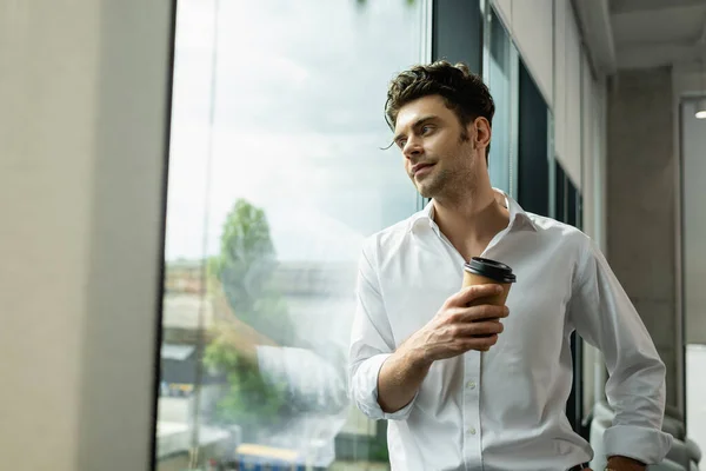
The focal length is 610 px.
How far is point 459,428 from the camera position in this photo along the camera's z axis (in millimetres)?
1255

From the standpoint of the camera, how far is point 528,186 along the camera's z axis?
3084 millimetres

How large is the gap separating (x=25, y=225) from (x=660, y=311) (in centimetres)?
265

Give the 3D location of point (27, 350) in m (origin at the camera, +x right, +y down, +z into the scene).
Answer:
(-0.36, 0.13, 0.67)

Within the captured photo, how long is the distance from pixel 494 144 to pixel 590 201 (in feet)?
2.00

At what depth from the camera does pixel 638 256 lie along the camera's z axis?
2713 millimetres

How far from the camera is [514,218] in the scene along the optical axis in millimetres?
1414

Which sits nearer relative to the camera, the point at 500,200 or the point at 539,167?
the point at 500,200

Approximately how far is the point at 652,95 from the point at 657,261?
74 centimetres

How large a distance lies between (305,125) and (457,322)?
0.64 meters

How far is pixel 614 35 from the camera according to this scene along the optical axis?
9.32ft

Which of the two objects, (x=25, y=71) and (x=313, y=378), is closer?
(x=25, y=71)

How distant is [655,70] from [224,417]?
2.52 m

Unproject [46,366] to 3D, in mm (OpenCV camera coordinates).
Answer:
(-351, 150, 693)

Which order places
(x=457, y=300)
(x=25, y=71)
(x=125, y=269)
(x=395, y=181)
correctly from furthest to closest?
(x=395, y=181), (x=457, y=300), (x=125, y=269), (x=25, y=71)

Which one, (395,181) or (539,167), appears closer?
(395,181)

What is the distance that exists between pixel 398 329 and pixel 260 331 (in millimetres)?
308

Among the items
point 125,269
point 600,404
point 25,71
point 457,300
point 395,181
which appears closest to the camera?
point 25,71

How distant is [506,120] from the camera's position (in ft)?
9.36

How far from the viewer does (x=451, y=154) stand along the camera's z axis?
1369 millimetres

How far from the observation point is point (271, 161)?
1.32m

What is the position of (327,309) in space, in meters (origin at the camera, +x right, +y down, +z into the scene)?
(-0.07, 0.19, 1.59)

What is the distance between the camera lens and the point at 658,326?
2.64 meters
